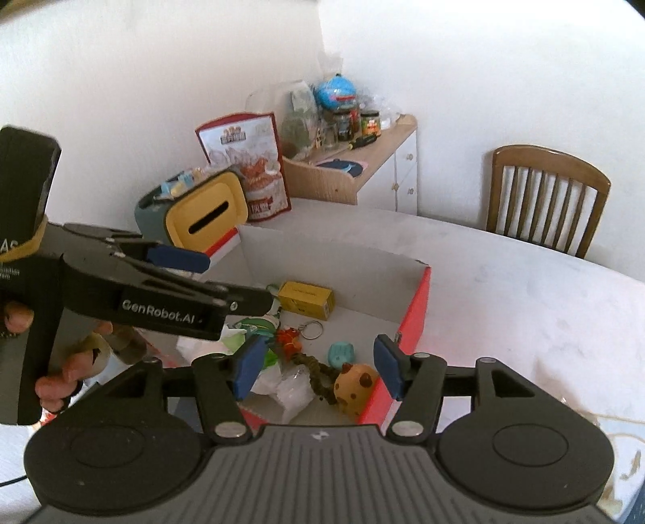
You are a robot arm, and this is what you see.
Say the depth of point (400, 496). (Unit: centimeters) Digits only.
3.8
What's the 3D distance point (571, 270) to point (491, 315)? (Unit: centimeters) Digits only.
20.1
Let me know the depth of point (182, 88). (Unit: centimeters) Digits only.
55.5
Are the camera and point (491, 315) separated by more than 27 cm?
yes
